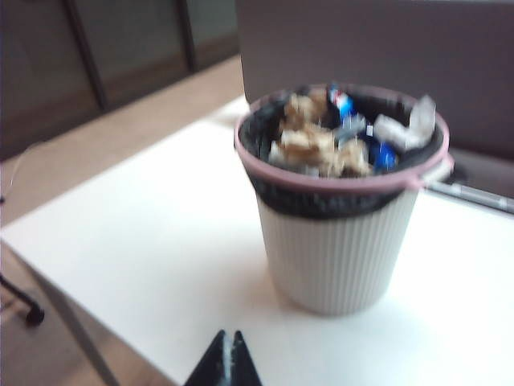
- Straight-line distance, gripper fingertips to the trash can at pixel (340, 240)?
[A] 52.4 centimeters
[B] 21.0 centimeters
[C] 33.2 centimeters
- [C]
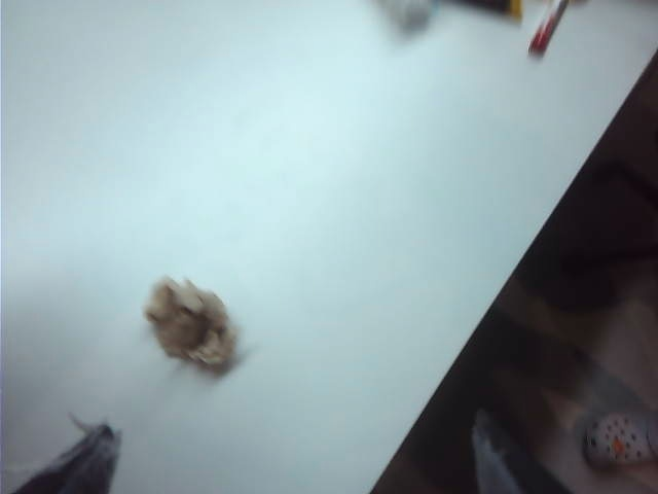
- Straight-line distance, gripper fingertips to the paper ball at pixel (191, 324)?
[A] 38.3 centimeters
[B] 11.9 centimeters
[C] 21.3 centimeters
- [C]
